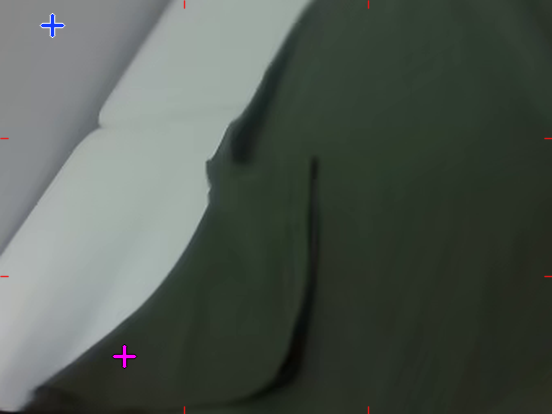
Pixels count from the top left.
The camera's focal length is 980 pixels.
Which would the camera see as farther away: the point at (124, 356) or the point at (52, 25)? The point at (52, 25).
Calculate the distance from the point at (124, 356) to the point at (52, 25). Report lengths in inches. ~17.3 inches.
